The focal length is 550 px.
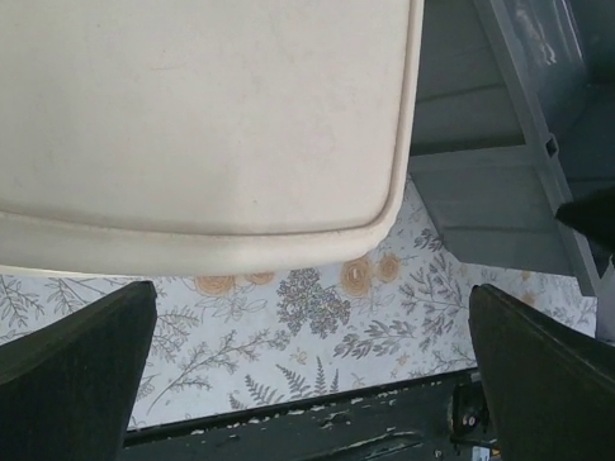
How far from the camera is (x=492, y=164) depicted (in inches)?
17.61

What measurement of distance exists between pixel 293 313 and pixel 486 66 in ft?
0.826

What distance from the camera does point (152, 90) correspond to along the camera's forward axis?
0.633 ft

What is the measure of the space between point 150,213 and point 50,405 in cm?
10.8

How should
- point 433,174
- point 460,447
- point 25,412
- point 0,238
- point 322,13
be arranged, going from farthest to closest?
point 460,447
point 433,174
point 322,13
point 0,238
point 25,412

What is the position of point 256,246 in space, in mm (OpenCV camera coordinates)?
(-20, 6, 219)

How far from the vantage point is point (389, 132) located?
0.262m

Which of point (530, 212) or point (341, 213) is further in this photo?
point (530, 212)

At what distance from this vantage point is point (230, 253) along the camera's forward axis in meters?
0.213

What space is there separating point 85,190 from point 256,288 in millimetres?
276

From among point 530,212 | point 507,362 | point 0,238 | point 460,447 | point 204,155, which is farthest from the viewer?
point 460,447

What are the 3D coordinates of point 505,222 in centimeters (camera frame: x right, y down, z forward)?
(18.0, -0.8, 49.0)

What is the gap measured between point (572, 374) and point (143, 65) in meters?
0.165

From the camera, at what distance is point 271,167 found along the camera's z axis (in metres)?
0.223

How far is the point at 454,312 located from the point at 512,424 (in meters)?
0.504

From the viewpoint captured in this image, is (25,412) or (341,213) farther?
(341,213)

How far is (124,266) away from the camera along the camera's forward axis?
19.5 centimetres

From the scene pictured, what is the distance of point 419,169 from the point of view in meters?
0.521

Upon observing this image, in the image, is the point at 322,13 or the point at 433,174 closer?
the point at 322,13

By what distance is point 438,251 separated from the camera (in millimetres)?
583

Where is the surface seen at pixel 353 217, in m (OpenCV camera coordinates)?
(0.021, -0.006, 0.250)

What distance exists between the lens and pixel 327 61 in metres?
0.238

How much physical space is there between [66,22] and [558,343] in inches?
6.70
